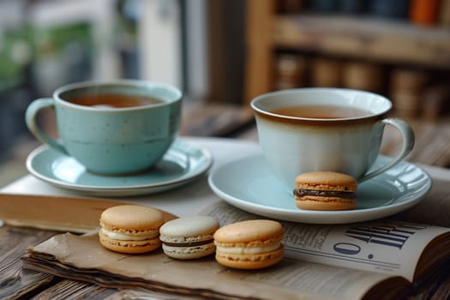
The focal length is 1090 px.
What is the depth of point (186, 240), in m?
0.627
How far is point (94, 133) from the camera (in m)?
0.739
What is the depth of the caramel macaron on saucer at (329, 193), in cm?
65.4
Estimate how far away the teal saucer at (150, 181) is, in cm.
75.3
